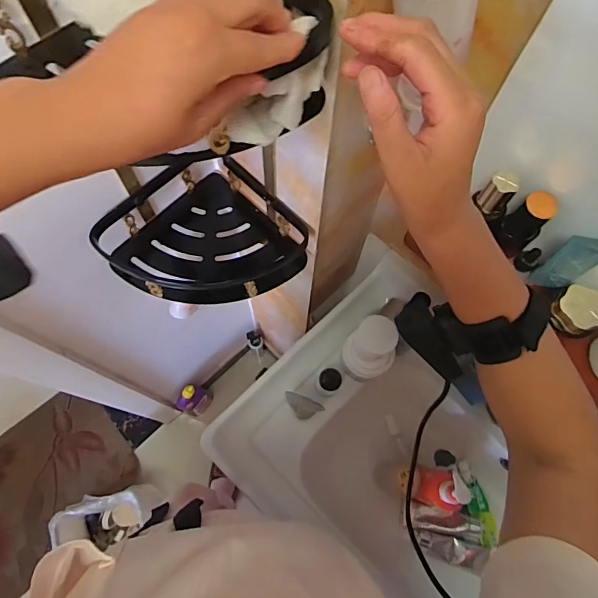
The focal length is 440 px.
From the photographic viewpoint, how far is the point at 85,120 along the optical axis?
0.217 meters

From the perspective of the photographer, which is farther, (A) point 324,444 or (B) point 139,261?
(A) point 324,444

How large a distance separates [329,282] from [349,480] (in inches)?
14.97

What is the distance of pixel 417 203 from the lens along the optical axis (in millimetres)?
271

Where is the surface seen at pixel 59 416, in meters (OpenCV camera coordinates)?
(-0.778, 0.382, 1.417)

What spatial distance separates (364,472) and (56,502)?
3.383 ft

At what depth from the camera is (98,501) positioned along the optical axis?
1108 mm

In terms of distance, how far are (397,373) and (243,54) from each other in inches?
28.14

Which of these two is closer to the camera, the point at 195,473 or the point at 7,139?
the point at 7,139

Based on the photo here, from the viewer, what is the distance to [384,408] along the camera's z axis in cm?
85.5

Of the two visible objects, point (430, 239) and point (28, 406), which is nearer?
point (430, 239)

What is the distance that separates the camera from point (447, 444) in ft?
2.673

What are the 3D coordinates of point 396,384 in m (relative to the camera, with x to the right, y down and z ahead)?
(0.190, 0.167, 0.852)

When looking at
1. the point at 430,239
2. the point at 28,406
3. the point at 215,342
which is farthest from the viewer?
the point at 28,406

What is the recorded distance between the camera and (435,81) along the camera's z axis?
0.236 metres

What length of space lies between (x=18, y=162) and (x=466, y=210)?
0.846ft

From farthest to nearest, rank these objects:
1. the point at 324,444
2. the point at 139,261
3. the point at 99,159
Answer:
the point at 324,444, the point at 139,261, the point at 99,159

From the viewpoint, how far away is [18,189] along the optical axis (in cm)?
21.9

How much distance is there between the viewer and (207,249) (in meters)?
0.636

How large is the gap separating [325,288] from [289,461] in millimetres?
332

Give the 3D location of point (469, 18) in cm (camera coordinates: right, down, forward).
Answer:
(12.3, -20.3, 31.6)

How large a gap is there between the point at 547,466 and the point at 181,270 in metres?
0.505

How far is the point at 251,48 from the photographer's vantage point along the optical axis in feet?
0.772
